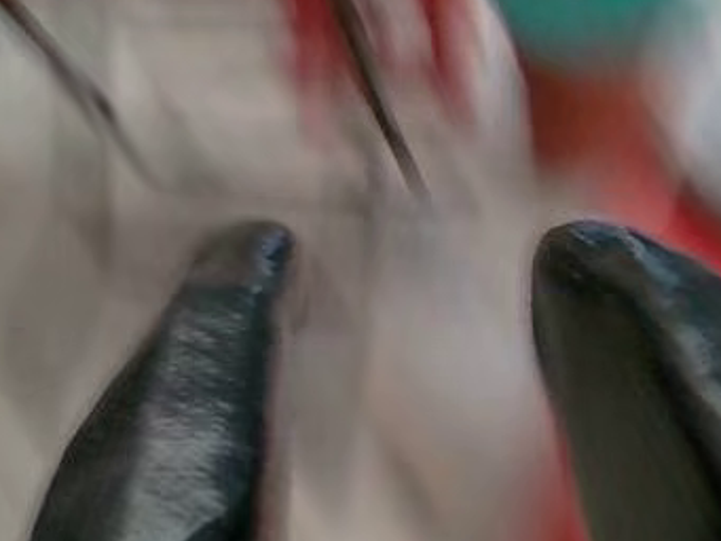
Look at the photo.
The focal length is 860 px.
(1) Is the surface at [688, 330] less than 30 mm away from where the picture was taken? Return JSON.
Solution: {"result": false}
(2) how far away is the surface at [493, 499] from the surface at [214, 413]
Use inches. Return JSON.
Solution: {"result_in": 35.5}
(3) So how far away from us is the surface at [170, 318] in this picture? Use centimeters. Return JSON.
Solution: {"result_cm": 7.1}
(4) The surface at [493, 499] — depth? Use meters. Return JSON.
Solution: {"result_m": 0.918}
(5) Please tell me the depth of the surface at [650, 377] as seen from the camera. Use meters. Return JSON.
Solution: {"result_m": 0.070}
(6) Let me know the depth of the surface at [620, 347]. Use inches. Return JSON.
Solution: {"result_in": 3.0}
